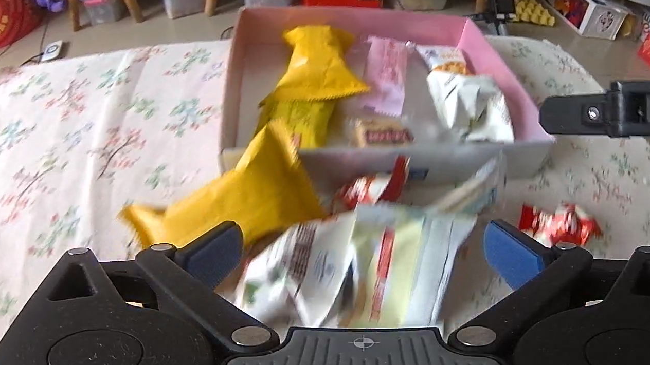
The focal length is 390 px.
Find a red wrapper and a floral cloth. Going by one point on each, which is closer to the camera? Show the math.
Red wrapper: pixel (374, 188), depth: about 22.1 cm
Floral cloth: pixel (65, 141), depth: about 26.2 cm
Depths: 22.1 < 26.2
Answer: red wrapper
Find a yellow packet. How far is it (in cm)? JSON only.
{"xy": [268, 193], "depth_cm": 19.8}
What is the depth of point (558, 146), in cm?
34.4
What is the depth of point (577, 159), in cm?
33.4
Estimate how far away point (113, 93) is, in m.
0.309
